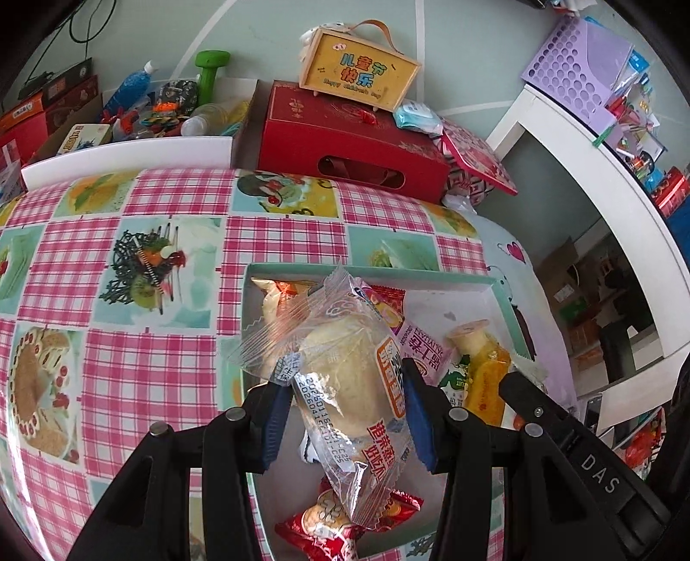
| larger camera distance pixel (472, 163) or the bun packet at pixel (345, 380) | Pixel (472, 163). |
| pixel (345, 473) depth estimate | 98 millimetres. |
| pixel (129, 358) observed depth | 154 millimetres. |
